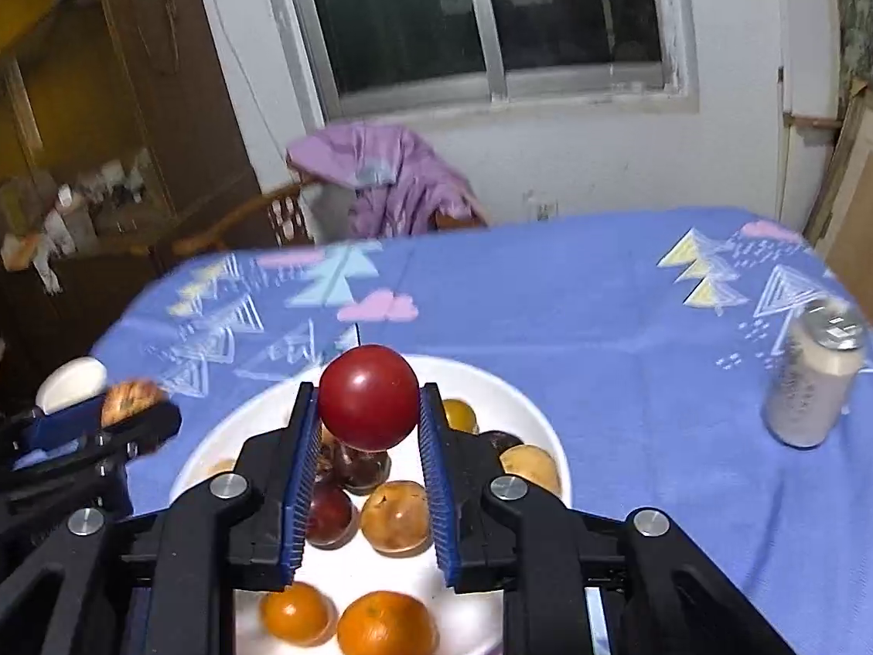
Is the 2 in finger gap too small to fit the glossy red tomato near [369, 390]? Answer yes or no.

no

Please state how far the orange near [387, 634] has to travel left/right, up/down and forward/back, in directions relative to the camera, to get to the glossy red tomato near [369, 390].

left 0.3 in; up 5.3 in; back 2.3 in

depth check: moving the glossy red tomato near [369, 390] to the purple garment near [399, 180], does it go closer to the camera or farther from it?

farther

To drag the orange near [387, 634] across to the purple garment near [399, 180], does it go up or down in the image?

up

